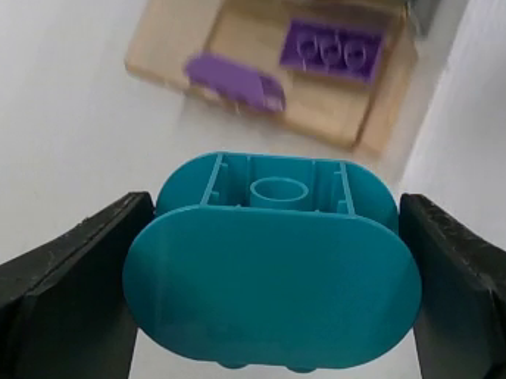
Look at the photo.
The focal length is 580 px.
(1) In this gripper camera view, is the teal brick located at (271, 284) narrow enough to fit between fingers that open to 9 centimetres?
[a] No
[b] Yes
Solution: b
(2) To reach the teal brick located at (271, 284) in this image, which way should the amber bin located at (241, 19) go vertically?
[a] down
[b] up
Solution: a
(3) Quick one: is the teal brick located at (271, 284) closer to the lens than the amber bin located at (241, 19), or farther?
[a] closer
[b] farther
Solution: a
